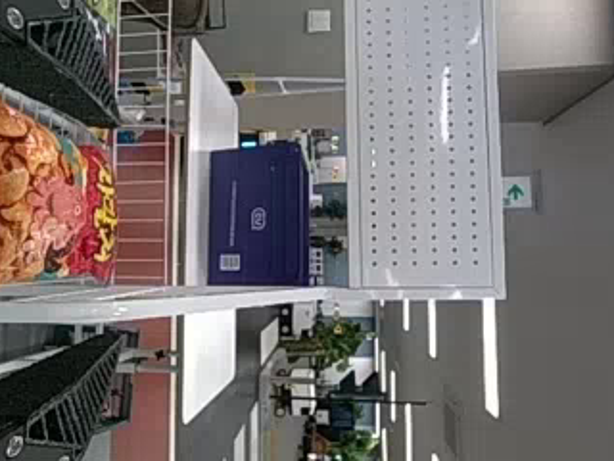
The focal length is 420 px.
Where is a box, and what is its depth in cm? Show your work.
Pixel: (259, 177)
Edge pixels: (211, 212), (307, 214)
Size in the image = √((307 − 211)² + (214 − 212)²) = 96 px
Physical size ≈ 33.4 cm
Distance from the camera = focal length × physical size ÷ size in the image = 420 × 33.4 ÷ 96 = 146.1 cm
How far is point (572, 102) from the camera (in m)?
2.509
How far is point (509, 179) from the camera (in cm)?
301.0
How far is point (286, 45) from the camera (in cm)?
231.4
